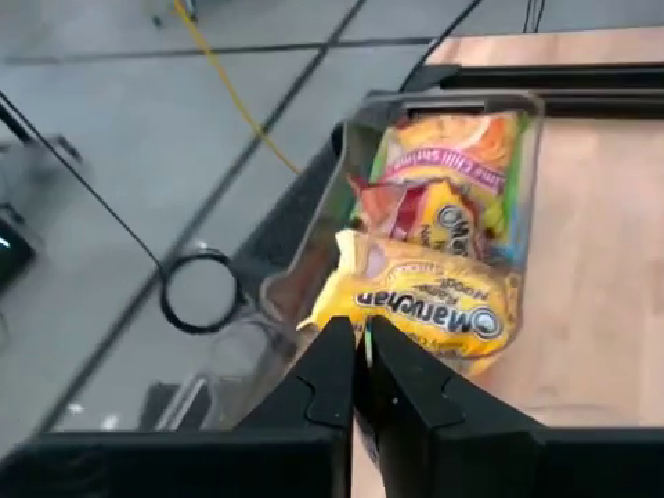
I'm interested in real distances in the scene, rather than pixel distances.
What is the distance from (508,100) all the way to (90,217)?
225.0 cm

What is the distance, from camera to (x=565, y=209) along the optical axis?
1.380 ft

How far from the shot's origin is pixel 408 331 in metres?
0.282

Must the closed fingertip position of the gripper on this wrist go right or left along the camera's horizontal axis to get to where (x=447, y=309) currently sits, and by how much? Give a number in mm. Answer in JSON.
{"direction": "right", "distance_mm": 66}

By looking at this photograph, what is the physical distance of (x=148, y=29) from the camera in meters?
3.643

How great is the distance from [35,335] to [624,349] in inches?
79.90

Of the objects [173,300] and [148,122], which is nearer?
[173,300]

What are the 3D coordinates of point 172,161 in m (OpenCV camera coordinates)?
(-0.839, -0.460, 2.310)

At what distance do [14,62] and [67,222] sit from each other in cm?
290.9

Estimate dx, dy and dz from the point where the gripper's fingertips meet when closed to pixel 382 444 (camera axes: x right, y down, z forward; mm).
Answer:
(5, 17, -25)

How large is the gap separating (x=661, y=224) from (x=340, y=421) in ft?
1.408

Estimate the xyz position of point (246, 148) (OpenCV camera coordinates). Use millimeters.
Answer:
(-424, -496, 2207)

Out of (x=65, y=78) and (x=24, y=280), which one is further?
(x=65, y=78)

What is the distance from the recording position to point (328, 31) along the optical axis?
2.716 m

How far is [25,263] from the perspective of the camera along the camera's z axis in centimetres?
203.9

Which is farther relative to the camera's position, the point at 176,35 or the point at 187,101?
the point at 176,35

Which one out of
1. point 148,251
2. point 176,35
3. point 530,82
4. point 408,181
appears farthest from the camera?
point 176,35

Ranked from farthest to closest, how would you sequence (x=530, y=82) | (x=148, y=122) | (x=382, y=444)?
(x=148, y=122) → (x=530, y=82) → (x=382, y=444)

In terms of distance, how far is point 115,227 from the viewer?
207.4cm

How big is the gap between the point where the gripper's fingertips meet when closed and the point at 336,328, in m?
0.013

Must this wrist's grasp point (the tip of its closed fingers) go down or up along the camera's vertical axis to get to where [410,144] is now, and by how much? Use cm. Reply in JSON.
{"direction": "up", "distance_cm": 11.0}

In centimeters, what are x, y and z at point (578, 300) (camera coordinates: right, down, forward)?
(19.6, 4.1, 36.3)

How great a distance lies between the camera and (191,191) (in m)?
2.102

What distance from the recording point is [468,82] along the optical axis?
1.824 ft

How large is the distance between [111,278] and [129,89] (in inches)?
68.41

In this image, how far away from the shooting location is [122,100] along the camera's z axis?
292.3 centimetres

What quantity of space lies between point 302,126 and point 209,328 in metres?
1.115
